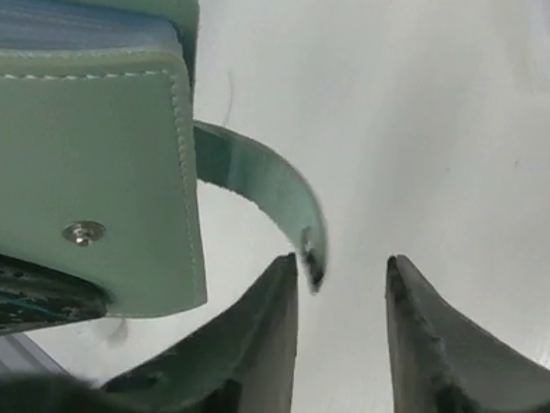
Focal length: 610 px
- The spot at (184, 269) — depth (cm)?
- 15.8 centimeters
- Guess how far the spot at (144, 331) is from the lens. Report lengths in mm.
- 520 millimeters
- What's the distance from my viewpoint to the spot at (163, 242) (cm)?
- 14.7 centimeters
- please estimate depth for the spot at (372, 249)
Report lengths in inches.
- 14.9 inches
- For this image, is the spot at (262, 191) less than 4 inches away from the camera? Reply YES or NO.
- NO
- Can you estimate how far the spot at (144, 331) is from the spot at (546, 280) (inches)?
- 13.3 inches
